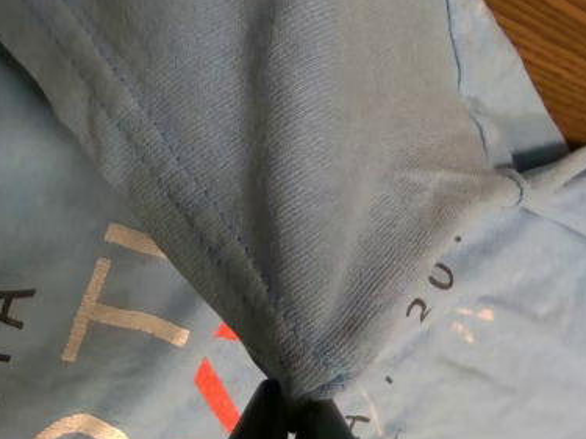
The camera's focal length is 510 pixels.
Distance to the surface at column 516, row 103 exceeds distance to the surface at column 341, row 224 by how much in mm? Just the number.
81
How far does the surface at column 192, row 127 lie from the point of view of this shot in mm? Just the number.
102
Where along the depth axis is the surface at column 250, row 203, counting from the camera in mm? Just the number.
99
Say which is nearer to the lens: the surface at column 202, row 269 or the surface at column 486, row 139.
surface at column 202, row 269
Distance of the surface at column 202, row 269 relative to the surface at column 486, row 139 in mm? Just the number.
123
What's the camera's distance to the surface at column 158, row 128 in mm? Just the number.
102
Measure how far the surface at column 250, row 203 and the surface at column 341, row 224 are from each other. (Unit: mm) Just the number.
20
